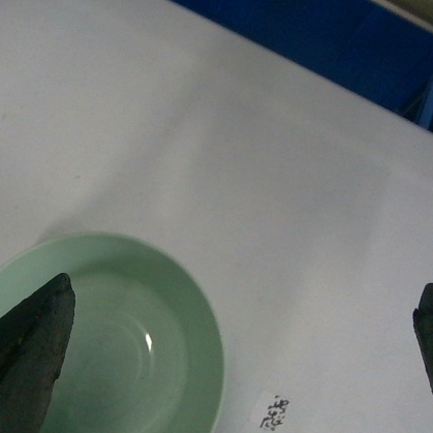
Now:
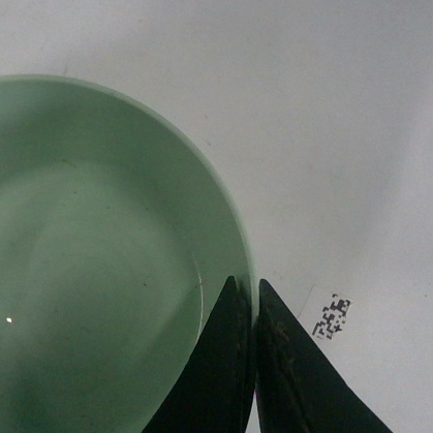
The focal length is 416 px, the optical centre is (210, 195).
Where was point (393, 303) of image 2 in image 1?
[320, 401]
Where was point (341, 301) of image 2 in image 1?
[282, 401]
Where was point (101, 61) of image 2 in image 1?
[114, 228]
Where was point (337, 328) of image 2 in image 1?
[279, 421]
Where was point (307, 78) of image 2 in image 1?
[257, 233]
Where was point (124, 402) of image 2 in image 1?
out of view
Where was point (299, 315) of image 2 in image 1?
[250, 414]
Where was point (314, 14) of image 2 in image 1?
[263, 186]
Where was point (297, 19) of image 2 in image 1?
[250, 190]
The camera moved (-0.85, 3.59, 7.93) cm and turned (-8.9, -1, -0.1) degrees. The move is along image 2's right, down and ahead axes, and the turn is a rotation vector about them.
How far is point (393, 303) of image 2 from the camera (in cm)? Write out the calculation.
Match in image 1: (320, 401)
Lens distortion: small
Corrected for the turn = (320, 401) rotated by (8.9, 1, 0.1) degrees = (321, 327)
Disparity in x = 321 - 393 = -72 px
Pixels from centre = 321 - 210 = 111 px
Depth = (focal length * move right - pixels from centre * move ahead) / disparity = (416 * (-0.85) - 111 * 7.93) / (-72) = (-353.6 - 880.23) / (-72) = -1233.83 / (-72) = 17.1 cm
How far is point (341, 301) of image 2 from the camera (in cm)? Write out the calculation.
Match in image 1: (282, 401)
Lens distortion: small
Corrected for the turn = (282, 401) rotated by (8.9, 1, 0.1) degrees = (285, 326)
Disparity in x = 285 - 341 = -56 px
Pixels from centre = 285 - 210 = 75 px
Depth = (focal length * move right - pixels from centre * move ahead) / disparity = (416 * (-0.85) - 75 * 7.93) / (-56) = (-353.6 - 594.75) / (-56) = -948.35 / (-56) = 16.9 cm
